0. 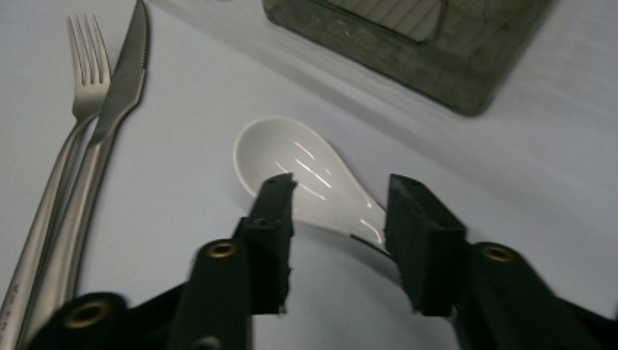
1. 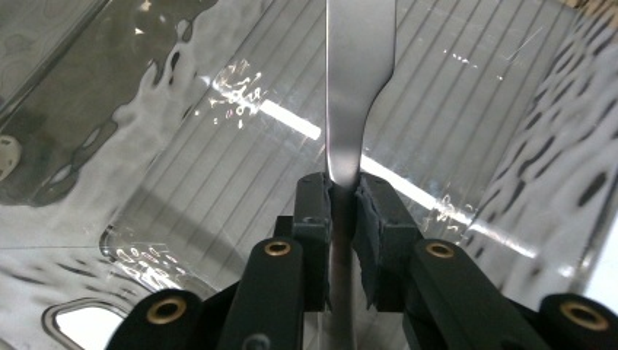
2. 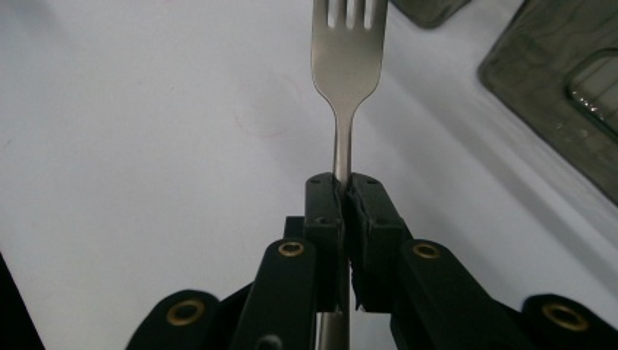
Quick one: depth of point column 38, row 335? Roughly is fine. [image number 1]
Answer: The camera is 15cm from point column 38, row 335.
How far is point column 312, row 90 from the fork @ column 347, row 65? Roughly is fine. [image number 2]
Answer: Just about 9cm.
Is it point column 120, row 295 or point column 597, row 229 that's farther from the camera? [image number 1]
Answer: It's point column 120, row 295.
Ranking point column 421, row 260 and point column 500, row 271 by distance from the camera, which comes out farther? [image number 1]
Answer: Point column 500, row 271 is further.
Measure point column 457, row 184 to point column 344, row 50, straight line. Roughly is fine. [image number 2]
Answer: About 10cm apart.
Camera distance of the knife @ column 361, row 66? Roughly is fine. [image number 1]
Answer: Estimated at 9cm.
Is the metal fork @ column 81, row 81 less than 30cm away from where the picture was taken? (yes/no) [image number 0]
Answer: Yes.
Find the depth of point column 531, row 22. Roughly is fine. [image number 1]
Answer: Estimated at 17cm.
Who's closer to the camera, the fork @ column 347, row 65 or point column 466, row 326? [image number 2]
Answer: That's point column 466, row 326.
